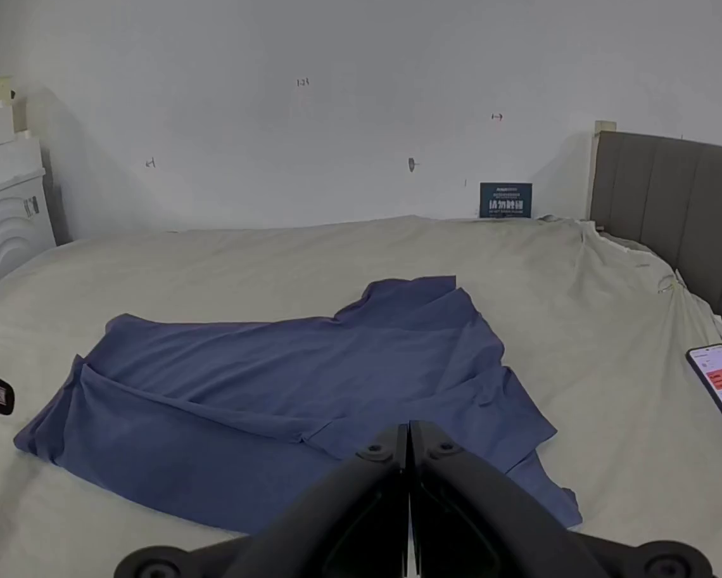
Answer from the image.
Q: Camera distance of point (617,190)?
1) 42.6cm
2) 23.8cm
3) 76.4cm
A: 3
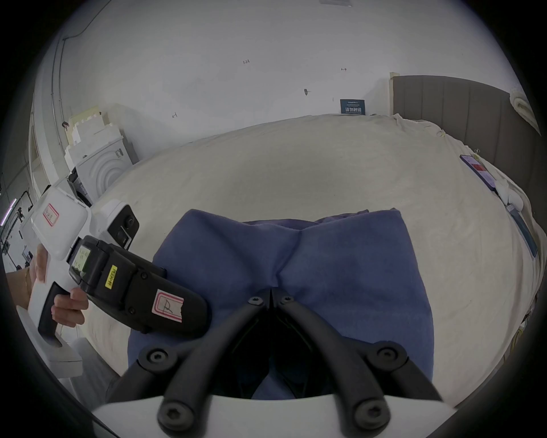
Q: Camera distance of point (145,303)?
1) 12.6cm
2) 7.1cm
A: 2
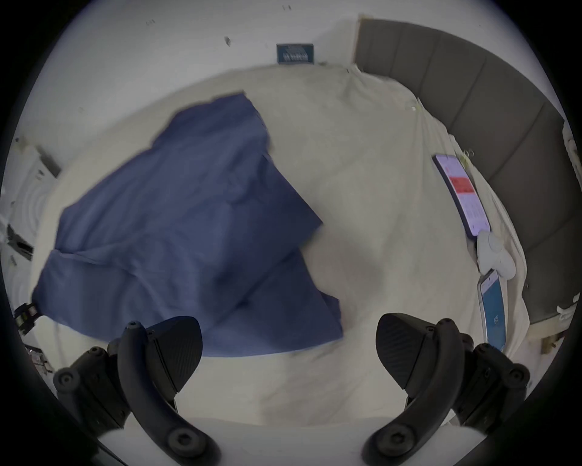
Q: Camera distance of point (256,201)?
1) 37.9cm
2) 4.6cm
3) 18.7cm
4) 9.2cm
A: 3
